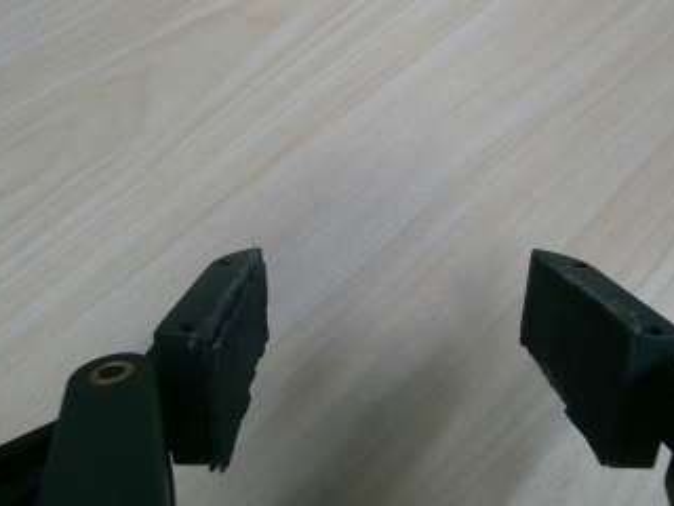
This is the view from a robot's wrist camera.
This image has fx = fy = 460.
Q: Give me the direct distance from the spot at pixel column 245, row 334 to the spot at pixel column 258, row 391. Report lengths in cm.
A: 4.7 cm.
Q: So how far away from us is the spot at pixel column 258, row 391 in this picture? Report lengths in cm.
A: 12.5 cm.
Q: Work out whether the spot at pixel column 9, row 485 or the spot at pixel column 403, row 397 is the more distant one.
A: The spot at pixel column 403, row 397.
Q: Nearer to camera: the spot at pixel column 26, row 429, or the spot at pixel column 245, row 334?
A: The spot at pixel column 245, row 334.
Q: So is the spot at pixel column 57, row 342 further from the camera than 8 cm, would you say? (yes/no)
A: Yes.
